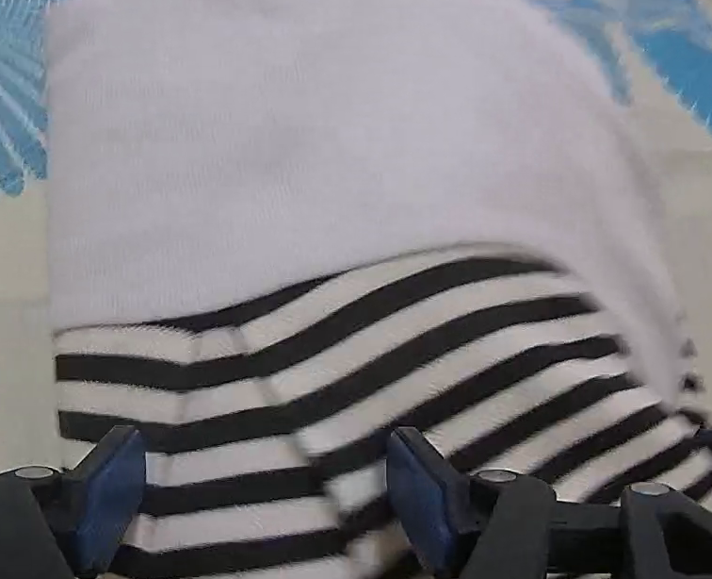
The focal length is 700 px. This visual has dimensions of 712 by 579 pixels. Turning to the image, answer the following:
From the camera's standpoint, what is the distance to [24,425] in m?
0.214

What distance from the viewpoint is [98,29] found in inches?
8.38

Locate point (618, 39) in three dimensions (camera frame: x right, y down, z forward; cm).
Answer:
(19.8, -18.2, 47.3)

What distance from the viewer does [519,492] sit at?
10.1 centimetres

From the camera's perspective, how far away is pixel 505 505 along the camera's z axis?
9.6cm

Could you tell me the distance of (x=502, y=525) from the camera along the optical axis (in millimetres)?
89

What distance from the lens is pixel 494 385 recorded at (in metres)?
0.168

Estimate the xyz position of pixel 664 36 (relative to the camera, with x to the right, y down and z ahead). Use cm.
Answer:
(25.4, -20.0, 50.4)

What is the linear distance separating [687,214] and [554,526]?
349mm

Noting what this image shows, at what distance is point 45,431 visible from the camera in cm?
21.6

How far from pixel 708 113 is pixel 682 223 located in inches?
5.51

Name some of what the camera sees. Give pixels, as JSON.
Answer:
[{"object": "small white garment", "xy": [320, 136]}]

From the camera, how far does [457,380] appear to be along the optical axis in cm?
16.6
